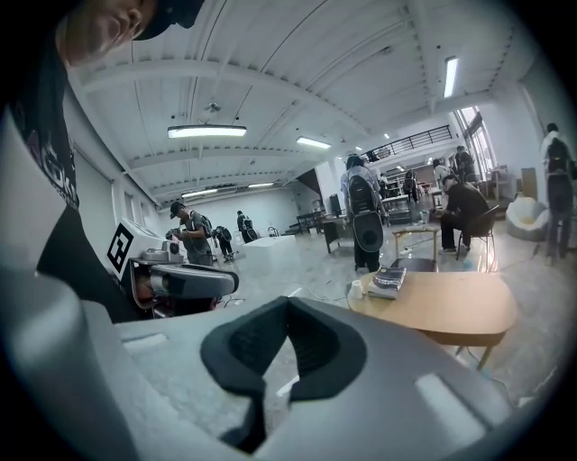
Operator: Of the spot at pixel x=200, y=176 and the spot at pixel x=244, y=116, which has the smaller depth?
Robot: spot at pixel x=244, y=116
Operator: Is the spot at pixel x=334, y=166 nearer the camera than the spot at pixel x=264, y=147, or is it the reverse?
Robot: spot at pixel x=264, y=147
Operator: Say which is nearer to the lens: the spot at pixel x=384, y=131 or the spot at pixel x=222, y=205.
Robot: spot at pixel x=384, y=131
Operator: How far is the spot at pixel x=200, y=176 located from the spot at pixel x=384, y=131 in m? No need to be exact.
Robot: 5.6
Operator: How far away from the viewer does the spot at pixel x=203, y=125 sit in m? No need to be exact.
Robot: 1.5
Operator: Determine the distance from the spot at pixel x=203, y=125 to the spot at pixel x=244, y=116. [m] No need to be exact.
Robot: 0.8
